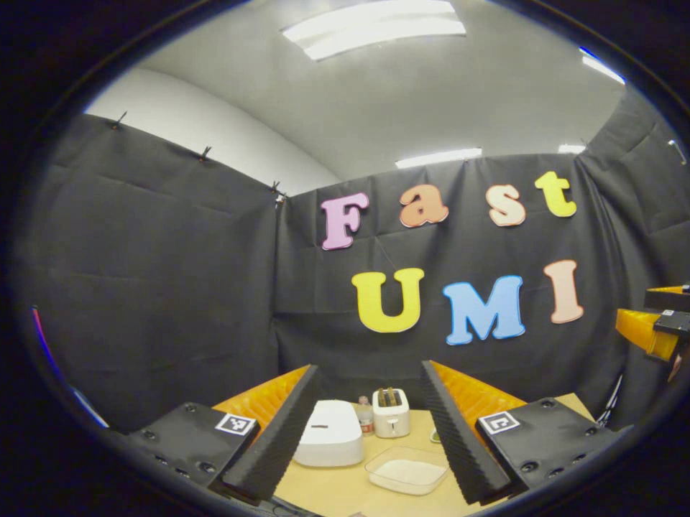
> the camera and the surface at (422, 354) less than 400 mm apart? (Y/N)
N
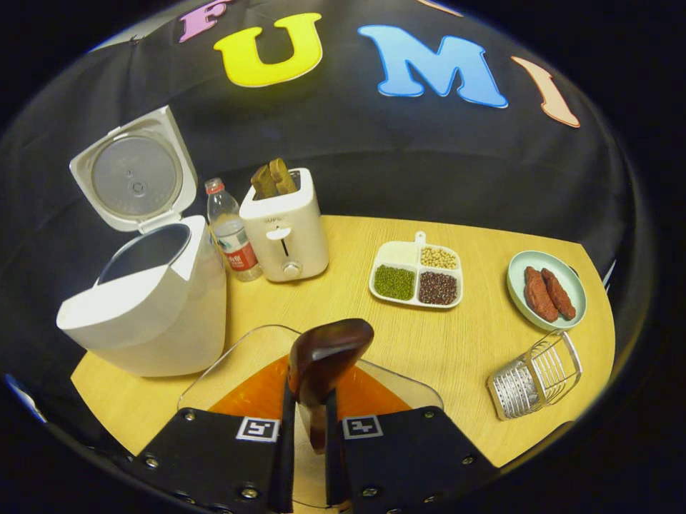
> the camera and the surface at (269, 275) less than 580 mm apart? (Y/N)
Y
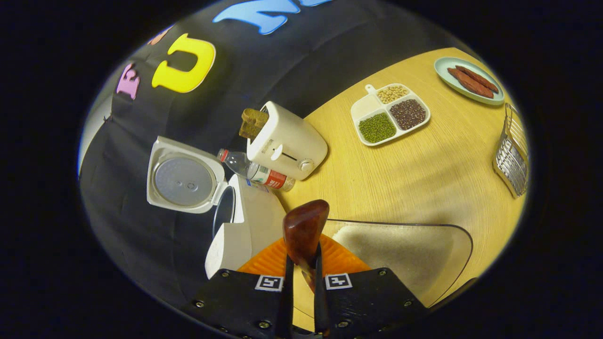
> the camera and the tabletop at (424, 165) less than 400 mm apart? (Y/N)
Y
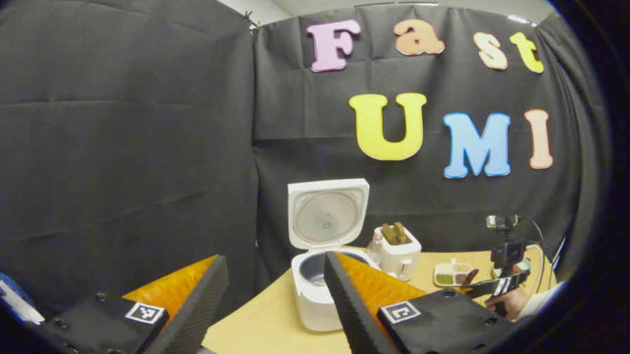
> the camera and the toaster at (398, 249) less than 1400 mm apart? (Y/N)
Y
